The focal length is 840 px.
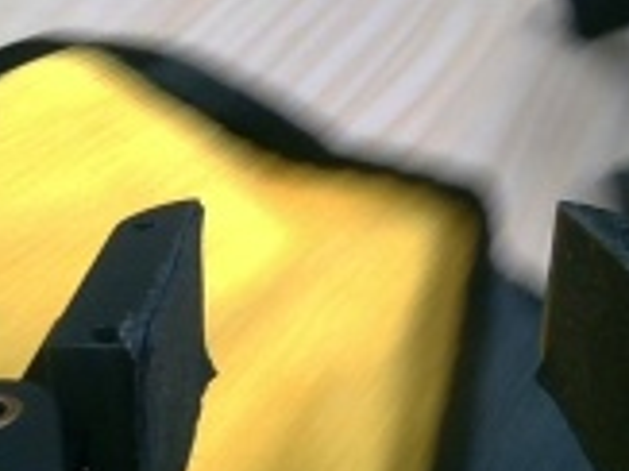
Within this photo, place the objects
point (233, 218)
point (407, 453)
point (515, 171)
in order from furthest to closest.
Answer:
point (515, 171)
point (233, 218)
point (407, 453)

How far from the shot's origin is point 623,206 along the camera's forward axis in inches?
8.99

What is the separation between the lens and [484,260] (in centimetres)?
21.1

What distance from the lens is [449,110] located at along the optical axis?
0.813 feet

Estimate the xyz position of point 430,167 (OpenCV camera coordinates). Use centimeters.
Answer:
(3.2, -1.9, 22.8)

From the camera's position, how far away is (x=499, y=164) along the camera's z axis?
0.24 metres

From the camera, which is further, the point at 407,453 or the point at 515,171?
the point at 515,171

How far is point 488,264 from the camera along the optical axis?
0.21m

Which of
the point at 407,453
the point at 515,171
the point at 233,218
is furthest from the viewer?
the point at 515,171

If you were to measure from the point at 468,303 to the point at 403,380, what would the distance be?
0.095ft

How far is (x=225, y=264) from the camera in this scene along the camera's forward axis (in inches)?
7.37

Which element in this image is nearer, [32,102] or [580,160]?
[32,102]

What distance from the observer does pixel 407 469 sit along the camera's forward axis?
170mm

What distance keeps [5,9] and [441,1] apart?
142 mm

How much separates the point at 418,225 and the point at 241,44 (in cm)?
7.4

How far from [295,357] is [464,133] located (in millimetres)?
98

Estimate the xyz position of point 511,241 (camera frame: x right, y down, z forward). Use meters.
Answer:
(0.052, 0.001, 0.221)

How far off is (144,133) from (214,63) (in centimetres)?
3.6

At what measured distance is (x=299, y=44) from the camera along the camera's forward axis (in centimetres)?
24.4

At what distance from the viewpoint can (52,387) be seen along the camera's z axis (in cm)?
7.2

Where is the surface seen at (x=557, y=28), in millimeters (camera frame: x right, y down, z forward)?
(86, -73, 295)
